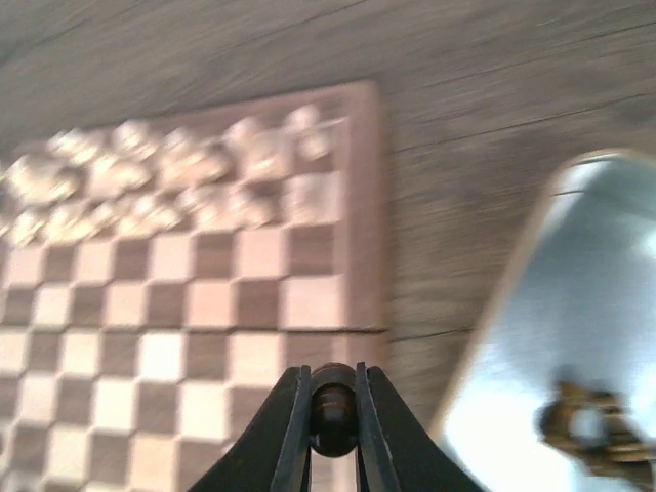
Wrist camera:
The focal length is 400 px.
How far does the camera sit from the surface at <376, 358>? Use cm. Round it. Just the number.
20
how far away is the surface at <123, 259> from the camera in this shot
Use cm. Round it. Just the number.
26
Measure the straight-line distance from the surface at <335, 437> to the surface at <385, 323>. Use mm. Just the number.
141
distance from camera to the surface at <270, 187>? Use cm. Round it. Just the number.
24
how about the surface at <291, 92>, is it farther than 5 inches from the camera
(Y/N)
Y
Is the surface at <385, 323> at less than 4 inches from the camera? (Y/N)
N
